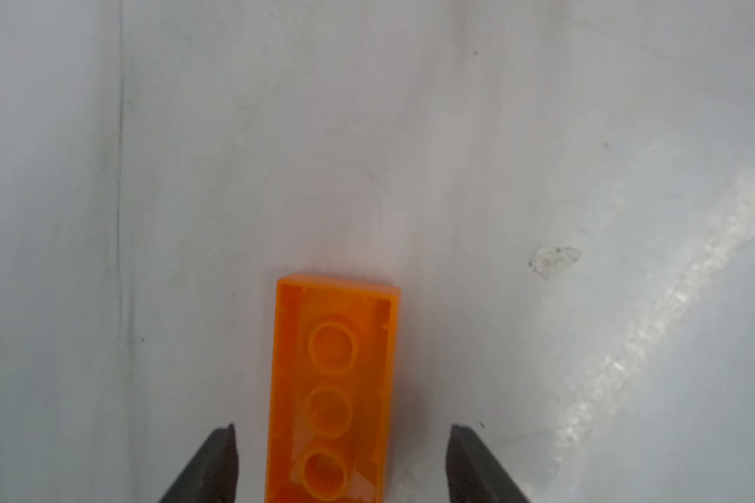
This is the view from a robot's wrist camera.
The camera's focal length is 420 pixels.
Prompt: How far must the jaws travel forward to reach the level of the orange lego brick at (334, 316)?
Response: 2.4 cm

